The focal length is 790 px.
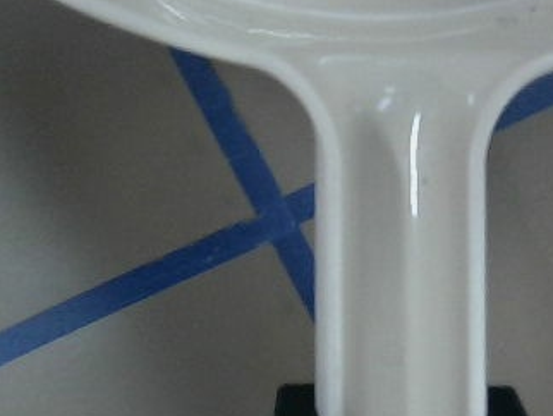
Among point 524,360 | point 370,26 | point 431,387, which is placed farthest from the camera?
point 524,360

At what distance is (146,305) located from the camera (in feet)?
0.78

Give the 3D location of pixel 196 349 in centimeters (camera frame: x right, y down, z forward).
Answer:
(-2.4, 4.3, 24.2)

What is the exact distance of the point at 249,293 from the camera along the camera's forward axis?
0.24m

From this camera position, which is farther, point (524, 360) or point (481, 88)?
point (524, 360)

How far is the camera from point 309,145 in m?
0.23

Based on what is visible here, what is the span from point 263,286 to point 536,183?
86 millimetres

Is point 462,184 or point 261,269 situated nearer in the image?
point 462,184

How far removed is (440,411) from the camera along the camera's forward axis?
13.9 centimetres

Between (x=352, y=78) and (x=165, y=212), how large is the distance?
9.8 centimetres

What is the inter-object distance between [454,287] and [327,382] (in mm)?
29

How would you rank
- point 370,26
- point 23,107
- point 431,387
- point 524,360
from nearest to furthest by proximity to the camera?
point 431,387 < point 370,26 < point 23,107 < point 524,360

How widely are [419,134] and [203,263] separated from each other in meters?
0.10

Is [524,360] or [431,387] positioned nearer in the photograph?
[431,387]

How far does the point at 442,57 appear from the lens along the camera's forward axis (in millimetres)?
148

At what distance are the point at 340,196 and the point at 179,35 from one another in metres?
0.04

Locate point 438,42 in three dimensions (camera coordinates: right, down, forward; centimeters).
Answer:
(3.7, -3.8, 18.0)

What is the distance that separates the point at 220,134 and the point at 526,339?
11.3 cm

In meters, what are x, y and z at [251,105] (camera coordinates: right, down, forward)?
(-0.007, -0.028, 0.223)

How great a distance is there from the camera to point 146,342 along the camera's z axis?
24.1cm

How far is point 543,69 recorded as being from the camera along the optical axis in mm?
145

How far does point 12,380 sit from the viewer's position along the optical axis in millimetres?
245

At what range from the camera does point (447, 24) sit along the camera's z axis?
18.3 cm
